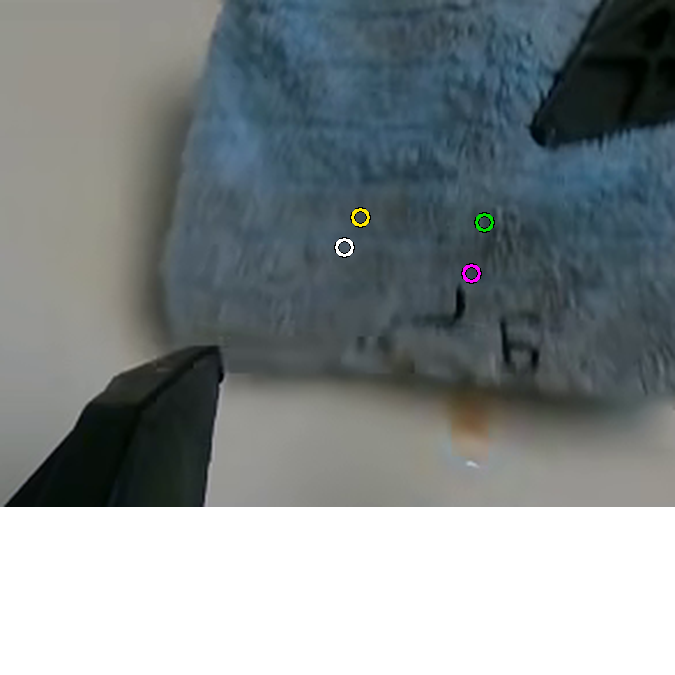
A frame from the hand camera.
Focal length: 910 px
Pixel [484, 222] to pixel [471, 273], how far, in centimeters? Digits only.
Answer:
1.3
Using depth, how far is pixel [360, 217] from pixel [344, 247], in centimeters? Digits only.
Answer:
0.8
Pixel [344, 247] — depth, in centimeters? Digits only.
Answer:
22.7
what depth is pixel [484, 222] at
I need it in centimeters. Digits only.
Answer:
22.0
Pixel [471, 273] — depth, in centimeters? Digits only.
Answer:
22.1
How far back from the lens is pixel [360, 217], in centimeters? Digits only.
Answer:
22.7
